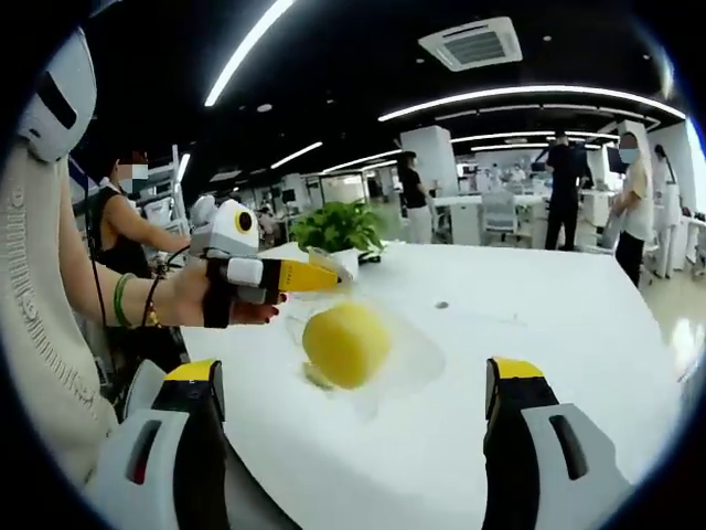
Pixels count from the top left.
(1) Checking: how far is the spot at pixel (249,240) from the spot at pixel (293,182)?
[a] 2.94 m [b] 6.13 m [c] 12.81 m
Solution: b
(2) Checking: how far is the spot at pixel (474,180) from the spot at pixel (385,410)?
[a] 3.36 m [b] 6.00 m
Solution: b
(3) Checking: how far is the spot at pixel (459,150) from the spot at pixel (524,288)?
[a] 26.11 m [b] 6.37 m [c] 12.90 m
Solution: b
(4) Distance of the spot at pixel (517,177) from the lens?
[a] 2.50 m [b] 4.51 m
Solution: b
